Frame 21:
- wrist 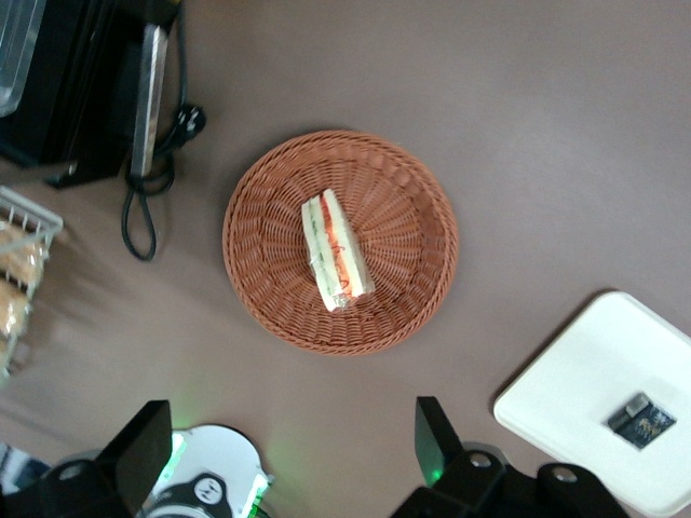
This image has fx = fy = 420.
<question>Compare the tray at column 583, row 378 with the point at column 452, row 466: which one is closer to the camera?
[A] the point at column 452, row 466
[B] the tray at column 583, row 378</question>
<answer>[A]</answer>
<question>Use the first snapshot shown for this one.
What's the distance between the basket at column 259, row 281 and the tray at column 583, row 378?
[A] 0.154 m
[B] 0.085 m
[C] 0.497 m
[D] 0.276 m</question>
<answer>[C]</answer>
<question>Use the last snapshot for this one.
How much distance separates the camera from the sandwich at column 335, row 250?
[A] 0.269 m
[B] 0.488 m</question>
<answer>[B]</answer>
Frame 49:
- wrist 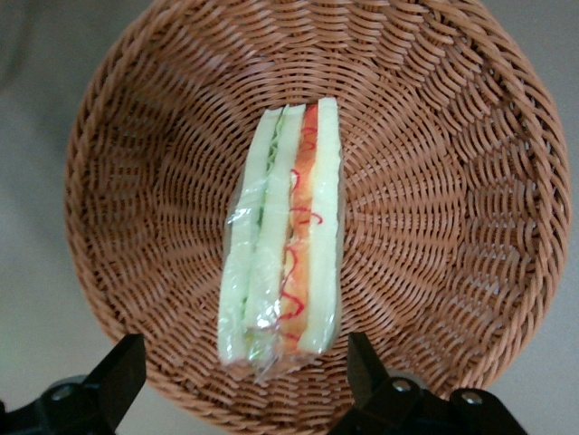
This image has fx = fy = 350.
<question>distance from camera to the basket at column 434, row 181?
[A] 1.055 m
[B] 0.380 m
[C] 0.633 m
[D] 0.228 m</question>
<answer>[D]</answer>
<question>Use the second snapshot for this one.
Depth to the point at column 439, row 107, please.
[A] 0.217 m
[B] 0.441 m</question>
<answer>[A]</answer>
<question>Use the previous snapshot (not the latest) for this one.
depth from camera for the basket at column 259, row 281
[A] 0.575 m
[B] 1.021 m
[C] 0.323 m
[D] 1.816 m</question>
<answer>[A]</answer>
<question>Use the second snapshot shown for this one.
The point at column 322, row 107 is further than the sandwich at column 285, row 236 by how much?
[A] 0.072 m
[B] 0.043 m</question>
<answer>[B]</answer>
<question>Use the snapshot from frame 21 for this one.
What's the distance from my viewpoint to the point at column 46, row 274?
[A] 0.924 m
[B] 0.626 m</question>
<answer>[B]</answer>
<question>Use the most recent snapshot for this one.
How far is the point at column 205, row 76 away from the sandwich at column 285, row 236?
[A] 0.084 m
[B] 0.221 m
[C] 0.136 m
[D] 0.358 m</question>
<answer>[C]</answer>
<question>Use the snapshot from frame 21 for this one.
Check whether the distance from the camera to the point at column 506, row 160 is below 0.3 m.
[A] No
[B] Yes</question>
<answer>[A]</answer>
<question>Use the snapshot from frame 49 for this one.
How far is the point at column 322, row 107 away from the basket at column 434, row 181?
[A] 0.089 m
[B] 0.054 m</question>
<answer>[A]</answer>
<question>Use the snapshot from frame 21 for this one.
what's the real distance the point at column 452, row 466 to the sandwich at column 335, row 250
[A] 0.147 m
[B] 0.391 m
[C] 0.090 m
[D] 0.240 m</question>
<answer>[B]</answer>
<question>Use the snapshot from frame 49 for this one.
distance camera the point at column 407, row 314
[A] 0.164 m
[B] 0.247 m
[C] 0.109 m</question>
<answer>[B]</answer>
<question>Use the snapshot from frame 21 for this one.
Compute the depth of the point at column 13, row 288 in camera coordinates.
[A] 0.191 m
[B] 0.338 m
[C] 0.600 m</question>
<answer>[C]</answer>
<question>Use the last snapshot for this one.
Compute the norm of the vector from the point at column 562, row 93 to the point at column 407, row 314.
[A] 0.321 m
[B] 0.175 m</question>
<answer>[B]</answer>
